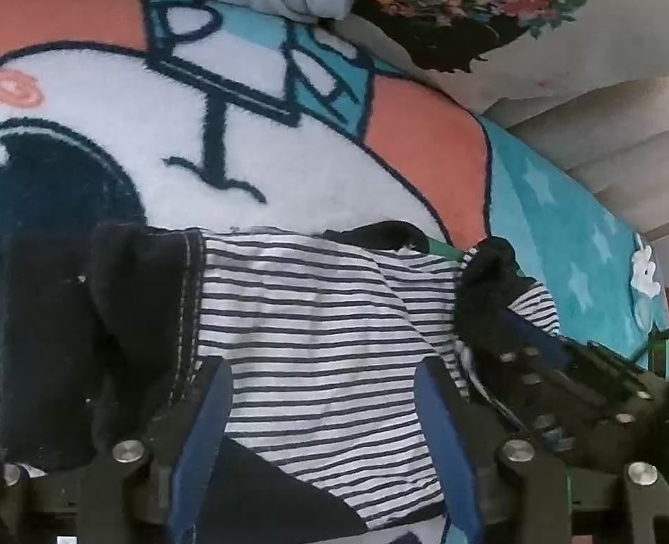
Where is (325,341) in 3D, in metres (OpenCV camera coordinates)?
(-0.004, 0.032, 0.200)

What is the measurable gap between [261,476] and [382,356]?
0.088 metres

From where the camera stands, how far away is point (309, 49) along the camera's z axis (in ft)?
0.892

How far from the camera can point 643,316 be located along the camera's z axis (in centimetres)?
51.6

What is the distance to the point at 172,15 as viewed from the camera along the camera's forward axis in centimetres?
22.0

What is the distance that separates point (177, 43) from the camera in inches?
8.58

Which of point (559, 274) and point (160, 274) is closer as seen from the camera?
point (160, 274)

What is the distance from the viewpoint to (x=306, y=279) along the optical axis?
0.651ft

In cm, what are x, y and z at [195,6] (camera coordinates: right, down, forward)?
(-8.9, -17.0, 23.0)

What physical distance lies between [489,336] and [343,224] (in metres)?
0.105

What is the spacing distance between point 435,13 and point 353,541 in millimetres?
307

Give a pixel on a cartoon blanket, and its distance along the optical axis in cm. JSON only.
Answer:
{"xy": [43, 116], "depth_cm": 16.6}

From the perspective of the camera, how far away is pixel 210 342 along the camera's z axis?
0.164 m

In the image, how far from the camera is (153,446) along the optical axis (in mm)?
77

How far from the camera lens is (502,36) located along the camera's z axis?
23.3cm

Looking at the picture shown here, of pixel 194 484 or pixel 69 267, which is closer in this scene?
pixel 194 484

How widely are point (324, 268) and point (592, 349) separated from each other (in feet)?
0.563
